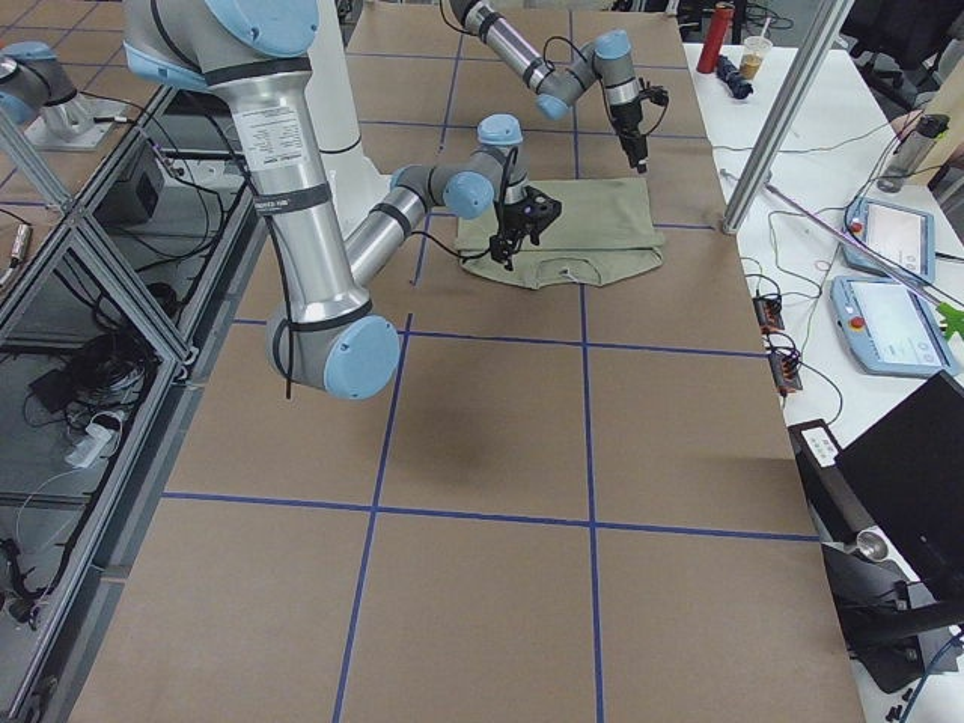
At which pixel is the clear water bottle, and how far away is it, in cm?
(913, 146), 164.3 cm
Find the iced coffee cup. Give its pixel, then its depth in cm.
(755, 50), 201.9 cm
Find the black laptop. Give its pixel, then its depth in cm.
(909, 467), 86.1 cm
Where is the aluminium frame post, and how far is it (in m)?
(826, 23), 1.016 m
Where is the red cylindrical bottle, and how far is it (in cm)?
(719, 26), 195.2 cm
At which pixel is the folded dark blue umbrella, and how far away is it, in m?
(726, 71), 2.025 m
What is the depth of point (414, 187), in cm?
98.7
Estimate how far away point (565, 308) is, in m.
1.297
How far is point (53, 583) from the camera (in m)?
1.624
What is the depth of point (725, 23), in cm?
193.0
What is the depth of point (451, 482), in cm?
104.9
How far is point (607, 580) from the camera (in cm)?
94.9
